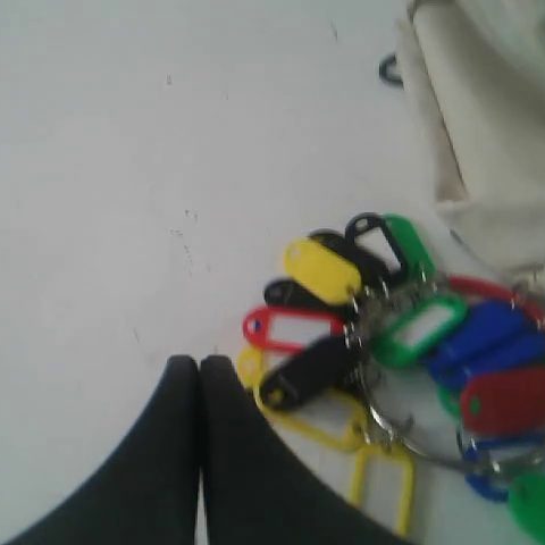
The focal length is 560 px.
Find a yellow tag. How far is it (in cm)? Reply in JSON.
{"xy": [317, 267], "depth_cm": 27.3}
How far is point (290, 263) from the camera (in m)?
0.286
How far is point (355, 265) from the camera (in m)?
0.270
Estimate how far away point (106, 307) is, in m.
0.294
